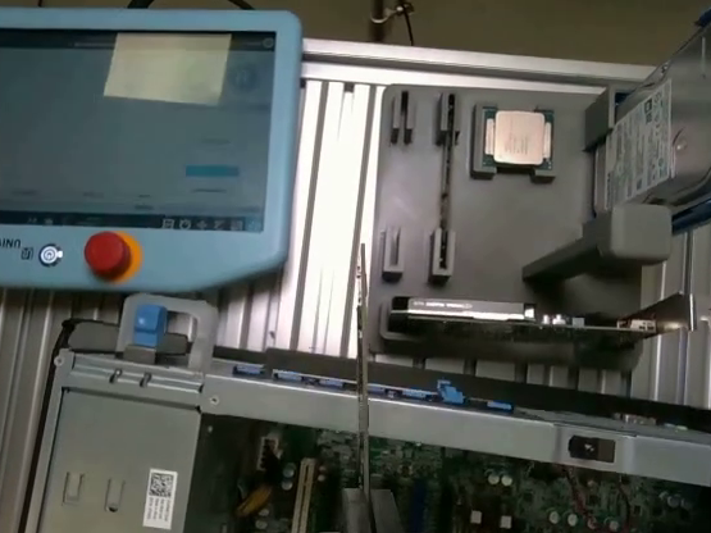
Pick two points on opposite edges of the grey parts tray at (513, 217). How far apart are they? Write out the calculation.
Real size: about 21.7 cm
Opposite edges: (502, 361), (516, 91)
Apparent size = sqrt((516 - 502)^2 + (361 - 91)^2) = 270 px
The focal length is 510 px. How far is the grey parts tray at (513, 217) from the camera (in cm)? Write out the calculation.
Distance from the camera = focal length * real size / apparent size = 510 * 21.7 / 270 = 41.0 cm
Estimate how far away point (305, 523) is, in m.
0.35
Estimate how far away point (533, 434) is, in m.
0.22
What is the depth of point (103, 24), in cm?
39.5
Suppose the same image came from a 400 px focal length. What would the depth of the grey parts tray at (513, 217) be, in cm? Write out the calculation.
Distance from the camera = focal length * real size / apparent size = 400 * 21.7 / 270 = 32.1 cm
